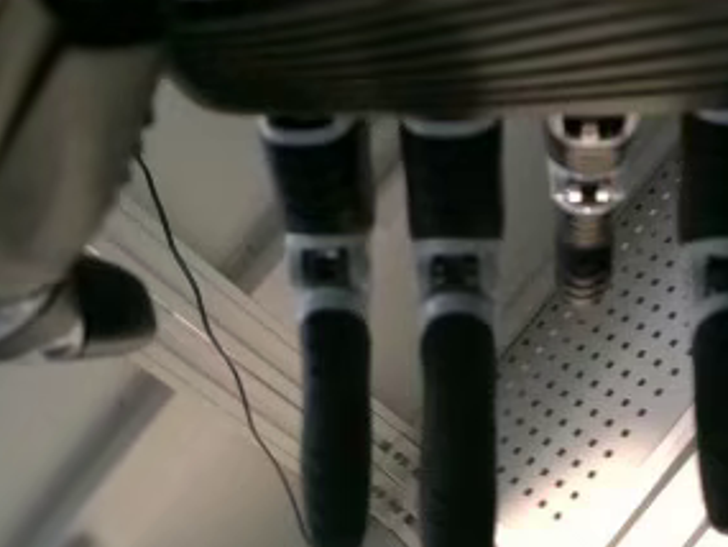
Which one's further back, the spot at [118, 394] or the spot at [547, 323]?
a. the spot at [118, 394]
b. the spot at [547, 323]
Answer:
b.
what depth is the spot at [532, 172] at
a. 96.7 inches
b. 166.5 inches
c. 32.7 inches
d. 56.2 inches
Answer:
c.
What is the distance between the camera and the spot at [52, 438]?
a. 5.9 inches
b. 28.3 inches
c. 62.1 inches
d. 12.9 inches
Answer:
b.
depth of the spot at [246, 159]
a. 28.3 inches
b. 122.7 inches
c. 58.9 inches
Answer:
a.
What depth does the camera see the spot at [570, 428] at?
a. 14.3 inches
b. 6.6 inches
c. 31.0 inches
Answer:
c.
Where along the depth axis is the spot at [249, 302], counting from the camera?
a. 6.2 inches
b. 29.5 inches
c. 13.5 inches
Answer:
b.
